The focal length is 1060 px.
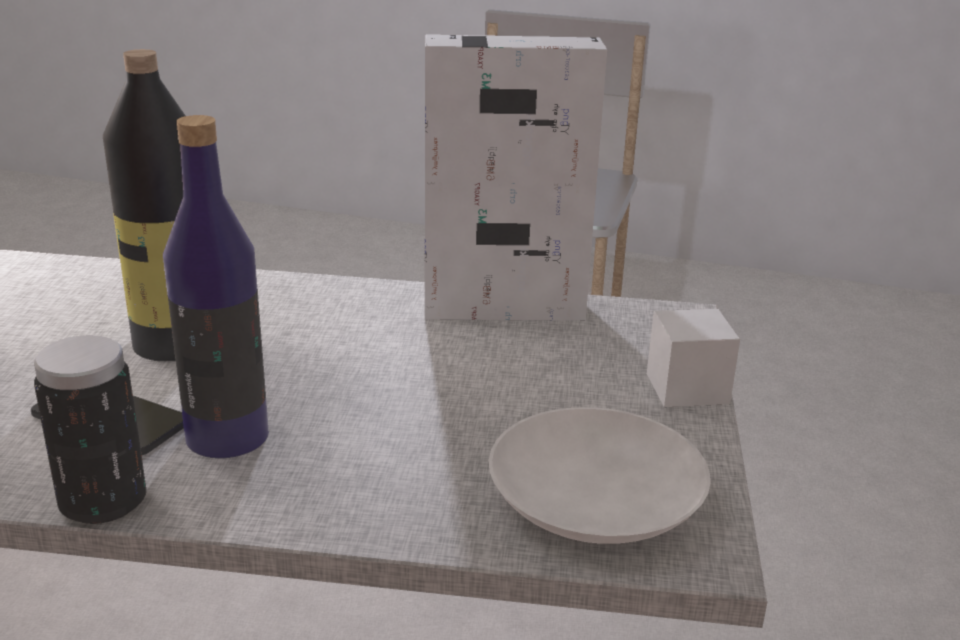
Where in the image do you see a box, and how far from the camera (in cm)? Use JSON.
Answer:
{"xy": [692, 357], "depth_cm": 102.8}

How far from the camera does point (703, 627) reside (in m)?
1.952

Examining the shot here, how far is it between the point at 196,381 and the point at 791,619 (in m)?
1.433

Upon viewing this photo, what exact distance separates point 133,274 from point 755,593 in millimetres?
666

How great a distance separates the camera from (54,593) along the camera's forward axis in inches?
78.26

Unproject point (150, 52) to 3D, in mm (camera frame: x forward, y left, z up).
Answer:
(1006, 313, 254)

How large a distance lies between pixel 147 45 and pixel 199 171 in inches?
120.14

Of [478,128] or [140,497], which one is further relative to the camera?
[478,128]

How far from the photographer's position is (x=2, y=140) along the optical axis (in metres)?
3.988

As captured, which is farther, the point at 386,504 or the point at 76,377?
the point at 386,504

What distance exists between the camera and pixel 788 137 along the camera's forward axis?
3192mm

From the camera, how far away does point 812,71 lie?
3.091m

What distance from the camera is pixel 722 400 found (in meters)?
1.056

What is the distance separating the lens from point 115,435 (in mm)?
837

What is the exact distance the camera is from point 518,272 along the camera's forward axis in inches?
46.60

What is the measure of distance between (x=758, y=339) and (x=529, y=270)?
1928 mm

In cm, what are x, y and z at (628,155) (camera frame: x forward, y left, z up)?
(276.1, -38.7, 42.8)

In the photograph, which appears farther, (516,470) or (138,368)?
(138,368)
